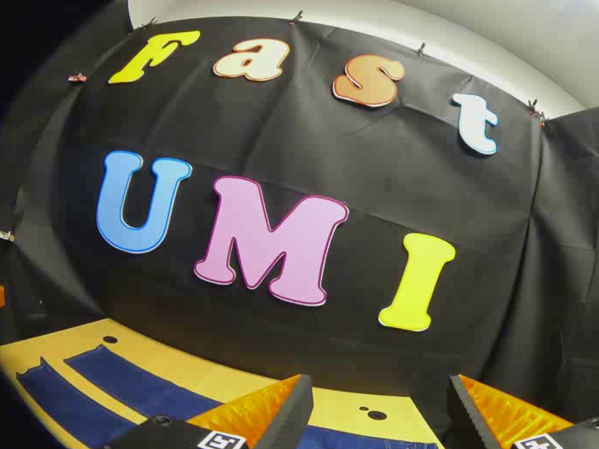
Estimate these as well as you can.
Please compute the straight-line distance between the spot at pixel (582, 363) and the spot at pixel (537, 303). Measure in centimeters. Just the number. 27.2
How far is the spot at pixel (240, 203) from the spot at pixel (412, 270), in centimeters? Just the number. 48.1
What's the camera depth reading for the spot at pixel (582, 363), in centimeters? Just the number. 33.4
